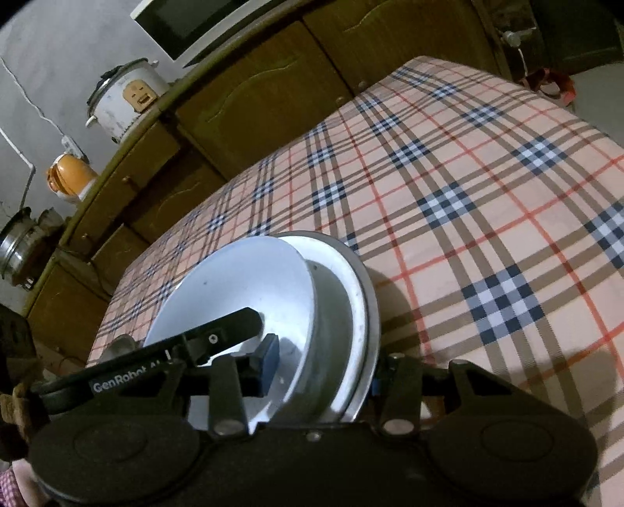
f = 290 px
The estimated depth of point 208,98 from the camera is 21.4 inches.
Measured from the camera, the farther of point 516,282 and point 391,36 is point 391,36.
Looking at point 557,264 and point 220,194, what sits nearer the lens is point 557,264.
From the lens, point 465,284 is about 6.4 inches away.
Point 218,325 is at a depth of 5.5 inches.
